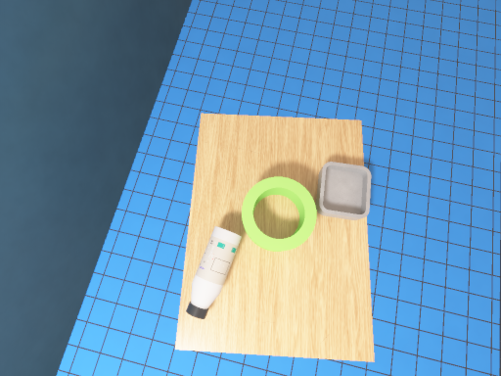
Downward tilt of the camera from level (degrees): 76
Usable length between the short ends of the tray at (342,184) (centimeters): 7
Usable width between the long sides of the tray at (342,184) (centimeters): 7
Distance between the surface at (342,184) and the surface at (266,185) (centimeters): 14
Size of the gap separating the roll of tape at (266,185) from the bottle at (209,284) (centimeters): 1
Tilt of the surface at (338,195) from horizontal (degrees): 0
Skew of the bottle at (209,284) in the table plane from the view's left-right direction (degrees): 69
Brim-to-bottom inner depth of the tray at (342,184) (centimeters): 2
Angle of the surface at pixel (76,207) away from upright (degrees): 0
